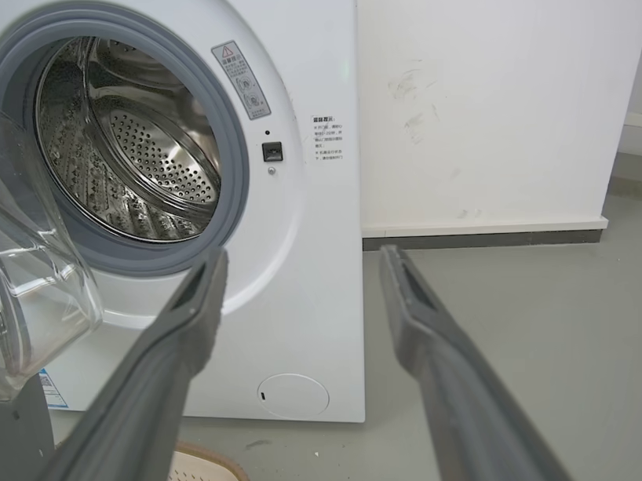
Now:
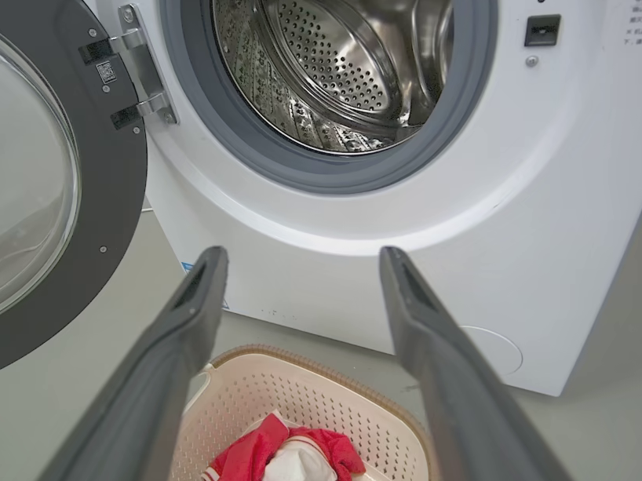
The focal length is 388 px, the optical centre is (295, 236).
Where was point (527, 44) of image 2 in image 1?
[265, 160]
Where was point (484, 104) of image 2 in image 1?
[250, 199]
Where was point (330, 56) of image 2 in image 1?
[161, 158]
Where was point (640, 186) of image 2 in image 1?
[354, 250]
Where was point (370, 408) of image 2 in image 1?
[199, 463]
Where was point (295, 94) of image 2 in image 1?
[132, 191]
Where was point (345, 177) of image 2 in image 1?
[161, 260]
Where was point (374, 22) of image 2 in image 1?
[193, 134]
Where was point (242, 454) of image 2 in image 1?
out of view
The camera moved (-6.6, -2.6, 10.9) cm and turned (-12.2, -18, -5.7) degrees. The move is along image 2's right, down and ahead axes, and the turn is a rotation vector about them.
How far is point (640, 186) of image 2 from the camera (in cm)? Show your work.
Match in image 1: (354, 250)
Lens distortion: too large to triangulate
Depth ≈ 30.7 cm
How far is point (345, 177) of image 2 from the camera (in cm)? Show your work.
Match in image 1: (161, 260)
Lens distortion: small
Without the rotation = (161, 260) rotated by (12.2, 18, 5.7) degrees = (290, 170)
Parallax in x = 290 - 345 = -55 px
Pixels from centre = 290 - 295 = -5 px
Depth = (focal length · move right - pixels from centre · move ahead) / parallax = (388 · (-6.6) - (-5) · 10.9) / (-55) = (-2560.8 - (-54.5)) / (-55) = -2506.3 / (-55) = 45.6 cm
